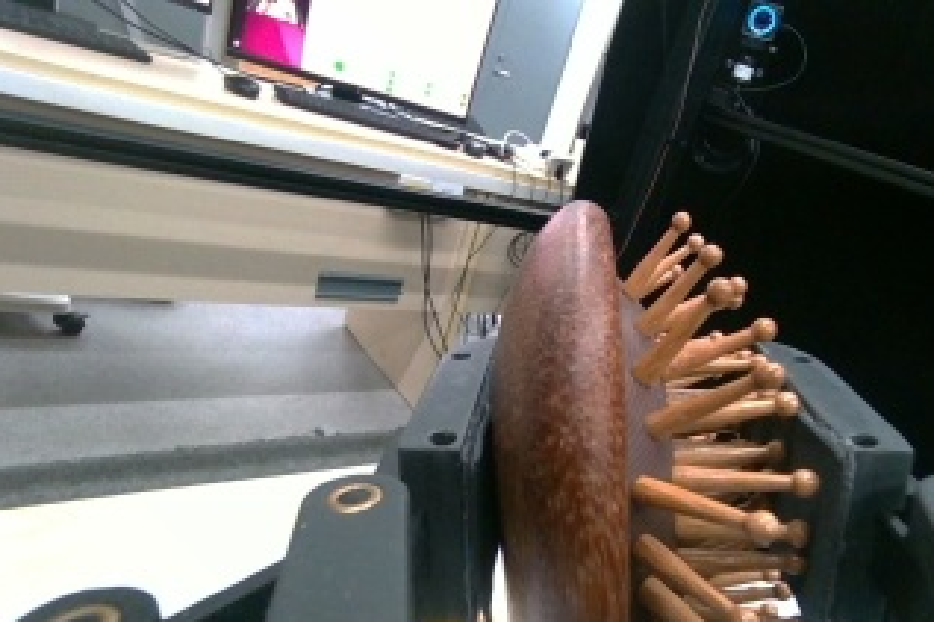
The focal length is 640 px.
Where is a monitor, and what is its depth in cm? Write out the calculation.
Pixel: (396, 51)
Opposite edges: (248, 58), (481, 58)
Span in the image = 481 - 248 = 233 px
Real span: about 58.7 cm
Distance from the camera = focal length * real span / span in the image = 640 * 58.7 / 233 = 161.2 cm
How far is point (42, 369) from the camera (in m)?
1.491
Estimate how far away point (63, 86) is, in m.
1.002
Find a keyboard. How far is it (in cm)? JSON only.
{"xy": [66, 33], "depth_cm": 120.1}
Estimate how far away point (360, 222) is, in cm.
147.3
